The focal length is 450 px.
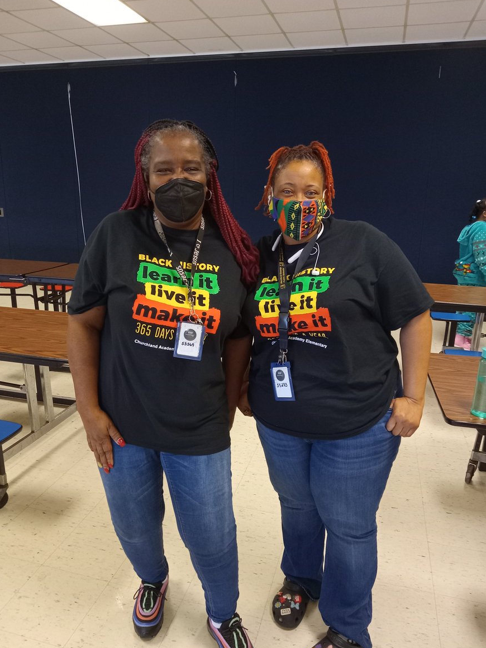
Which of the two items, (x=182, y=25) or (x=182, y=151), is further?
(x=182, y=25)

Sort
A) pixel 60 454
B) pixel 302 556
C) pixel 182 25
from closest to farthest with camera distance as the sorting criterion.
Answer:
pixel 302 556 → pixel 60 454 → pixel 182 25

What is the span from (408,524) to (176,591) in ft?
3.45

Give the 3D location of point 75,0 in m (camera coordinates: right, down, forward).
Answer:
(-1.61, -3.10, 4.35)

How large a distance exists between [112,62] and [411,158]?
431 cm

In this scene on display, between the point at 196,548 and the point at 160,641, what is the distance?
0.46 metres

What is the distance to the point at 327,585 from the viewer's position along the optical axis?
4.35ft

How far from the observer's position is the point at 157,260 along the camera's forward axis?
1.12 meters

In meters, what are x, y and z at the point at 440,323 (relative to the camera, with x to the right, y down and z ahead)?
(2.52, -0.01, 5.76)

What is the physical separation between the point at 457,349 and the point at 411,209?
3.33 metres

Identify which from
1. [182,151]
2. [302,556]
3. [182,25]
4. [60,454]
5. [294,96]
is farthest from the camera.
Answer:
[294,96]

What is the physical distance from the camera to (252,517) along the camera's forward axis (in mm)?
2036

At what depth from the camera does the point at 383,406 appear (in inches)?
46.6

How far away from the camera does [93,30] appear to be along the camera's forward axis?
5.16m

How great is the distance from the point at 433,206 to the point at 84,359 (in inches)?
221

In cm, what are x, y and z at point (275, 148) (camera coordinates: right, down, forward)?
(43, -234, 606)

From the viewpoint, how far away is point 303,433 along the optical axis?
1171mm

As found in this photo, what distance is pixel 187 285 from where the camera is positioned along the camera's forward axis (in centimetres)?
112

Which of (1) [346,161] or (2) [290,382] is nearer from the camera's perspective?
(2) [290,382]

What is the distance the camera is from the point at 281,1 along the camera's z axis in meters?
4.18

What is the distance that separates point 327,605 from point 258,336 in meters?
0.84

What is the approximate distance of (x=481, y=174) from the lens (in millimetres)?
5519
